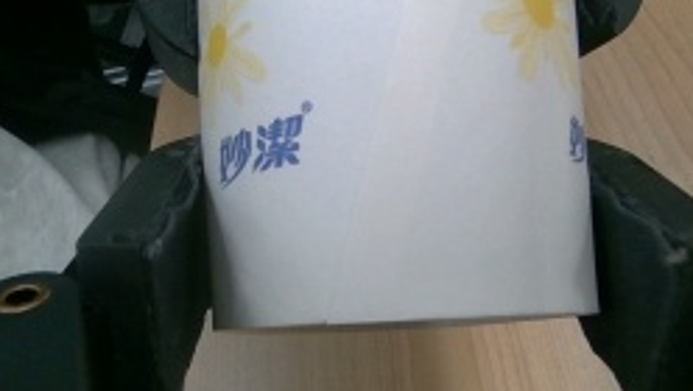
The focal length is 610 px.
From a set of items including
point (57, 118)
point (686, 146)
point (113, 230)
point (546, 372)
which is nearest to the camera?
point (113, 230)

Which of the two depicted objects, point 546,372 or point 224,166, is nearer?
point 224,166

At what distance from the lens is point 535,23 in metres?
0.075

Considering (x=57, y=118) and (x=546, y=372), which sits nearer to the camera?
(x=546, y=372)

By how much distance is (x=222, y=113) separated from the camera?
3.15 inches

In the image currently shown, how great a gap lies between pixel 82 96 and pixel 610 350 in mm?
315

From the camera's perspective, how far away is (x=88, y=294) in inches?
2.63

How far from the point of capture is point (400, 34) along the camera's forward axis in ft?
0.234

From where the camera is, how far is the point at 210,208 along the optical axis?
3.27 inches

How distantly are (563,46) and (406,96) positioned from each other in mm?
24

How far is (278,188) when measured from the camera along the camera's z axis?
0.245 ft

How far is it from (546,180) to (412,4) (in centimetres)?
2.7

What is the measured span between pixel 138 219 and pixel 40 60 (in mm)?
301

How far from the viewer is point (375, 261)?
0.071m

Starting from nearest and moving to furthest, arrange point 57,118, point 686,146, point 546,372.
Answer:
point 546,372, point 686,146, point 57,118

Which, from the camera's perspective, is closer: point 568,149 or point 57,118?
point 568,149

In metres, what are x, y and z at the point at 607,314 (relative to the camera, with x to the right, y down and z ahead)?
(0.035, 0.016, 0.083)

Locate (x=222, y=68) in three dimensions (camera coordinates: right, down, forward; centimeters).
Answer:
(-1.7, -1.7, 8.0)

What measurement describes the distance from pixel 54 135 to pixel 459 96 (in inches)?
12.28

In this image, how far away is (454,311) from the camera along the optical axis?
0.230 ft

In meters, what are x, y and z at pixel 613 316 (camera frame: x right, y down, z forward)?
(0.035, 0.016, 0.082)

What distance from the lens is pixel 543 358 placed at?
20.9 cm
